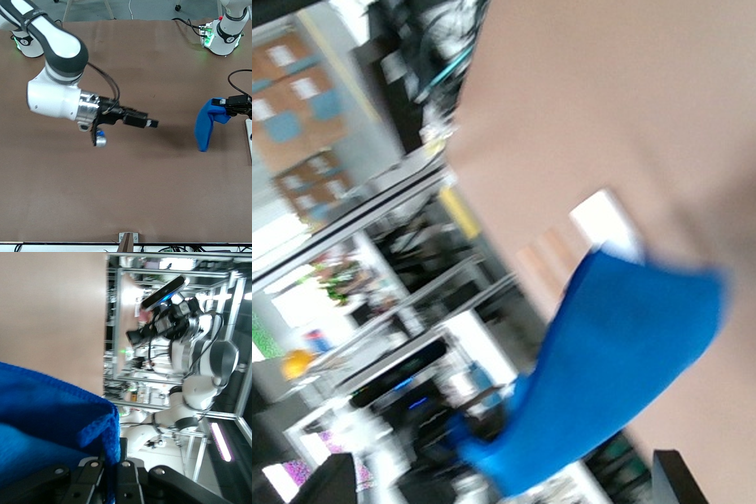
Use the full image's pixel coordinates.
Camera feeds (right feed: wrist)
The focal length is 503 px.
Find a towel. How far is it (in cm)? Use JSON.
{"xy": [618, 351], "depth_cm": 36.0}
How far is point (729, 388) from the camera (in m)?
0.795
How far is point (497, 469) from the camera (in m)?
0.367
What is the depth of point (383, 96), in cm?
100.5
